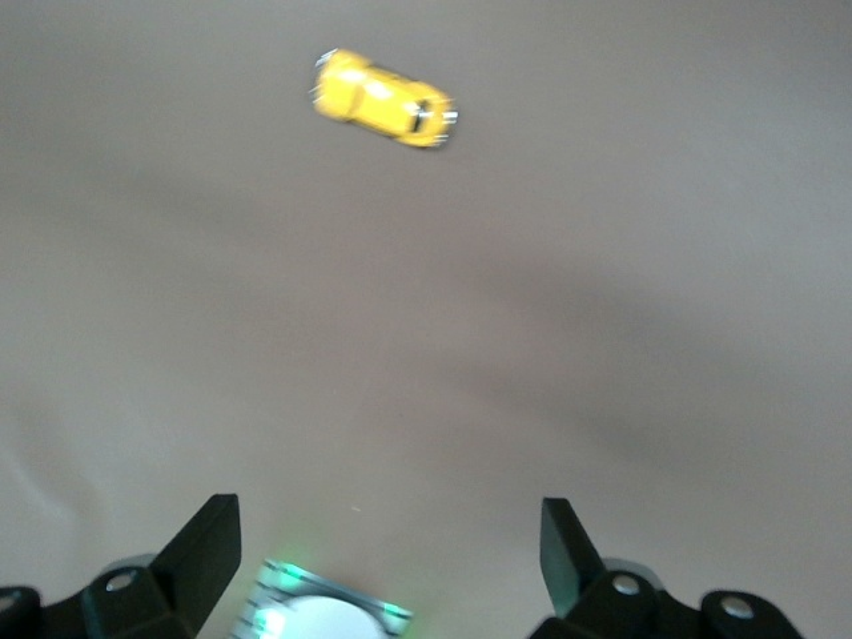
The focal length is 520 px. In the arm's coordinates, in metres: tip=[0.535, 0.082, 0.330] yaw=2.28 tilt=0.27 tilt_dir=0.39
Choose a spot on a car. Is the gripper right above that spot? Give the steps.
Car: pixel (360, 92)
Spot straight below the gripper: (444, 255)
Error right in the picture ~ -0.064 m
Error up in the picture ~ 0.136 m
Picture right, in the arm's axes = (cos(yaw), sin(yaw)) = (cos(2.28), sin(2.28)) = (-0.651, 0.759)
Picture up, in the arm's axes = (-sin(yaw), cos(yaw)) = (-0.759, -0.651)
Move = error right * picture right + error up * picture up = -0.064 * (-0.651, 0.759) + 0.136 * (-0.759, -0.651) = (-0.062, -0.137) m
New position = tip + move = (0.535, 0.082) + (-0.062, -0.137) = (0.473, -0.055) m
Distance to move = sqrt((-0.062)**2 + (-0.137)**2) = 0.150 m
Lined up (within 0.02 m)? 0.150 >= 0.02, so no
